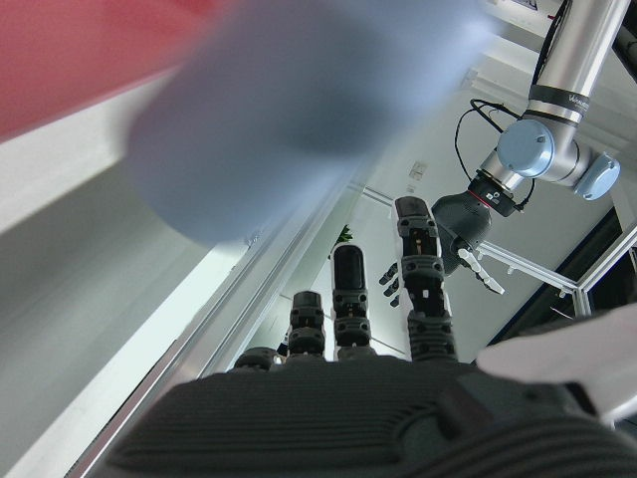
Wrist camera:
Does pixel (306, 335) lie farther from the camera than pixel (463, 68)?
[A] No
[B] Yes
[B] Yes
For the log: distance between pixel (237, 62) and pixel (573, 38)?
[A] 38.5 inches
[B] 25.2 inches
[B] 25.2 inches
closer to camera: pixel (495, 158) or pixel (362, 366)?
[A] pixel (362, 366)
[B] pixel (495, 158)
[A] pixel (362, 366)
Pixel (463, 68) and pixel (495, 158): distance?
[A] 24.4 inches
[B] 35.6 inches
[A] 24.4 inches
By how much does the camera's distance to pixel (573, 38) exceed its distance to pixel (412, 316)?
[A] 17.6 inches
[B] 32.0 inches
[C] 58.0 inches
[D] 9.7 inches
[A] 17.6 inches
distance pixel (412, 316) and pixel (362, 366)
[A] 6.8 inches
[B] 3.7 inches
[B] 3.7 inches
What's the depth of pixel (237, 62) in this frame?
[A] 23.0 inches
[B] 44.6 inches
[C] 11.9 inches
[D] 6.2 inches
[D] 6.2 inches
